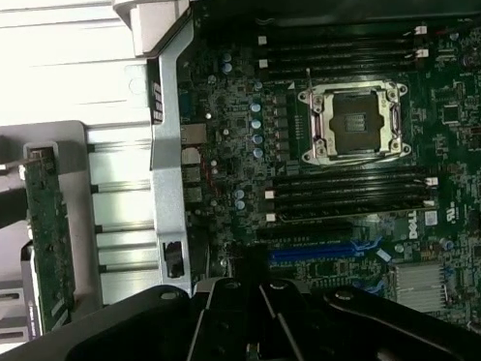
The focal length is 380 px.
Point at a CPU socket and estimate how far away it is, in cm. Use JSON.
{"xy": [354, 115], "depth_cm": 35.0}
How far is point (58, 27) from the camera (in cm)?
36.4
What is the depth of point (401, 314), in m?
0.091
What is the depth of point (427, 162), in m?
0.355
